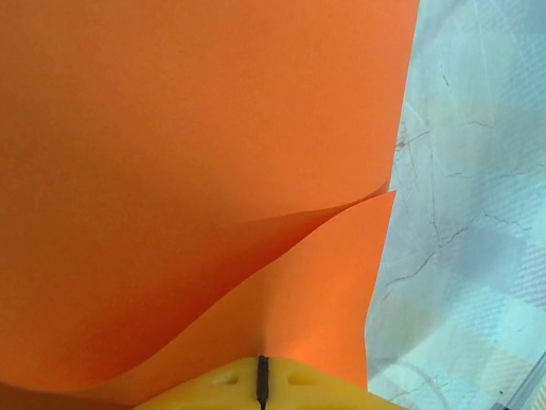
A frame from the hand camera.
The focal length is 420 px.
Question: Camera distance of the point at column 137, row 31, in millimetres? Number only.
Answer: 52

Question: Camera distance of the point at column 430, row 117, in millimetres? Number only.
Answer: 115

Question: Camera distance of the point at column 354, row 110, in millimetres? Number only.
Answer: 89

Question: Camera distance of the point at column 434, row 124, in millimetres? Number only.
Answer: 118

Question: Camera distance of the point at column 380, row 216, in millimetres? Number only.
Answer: 110

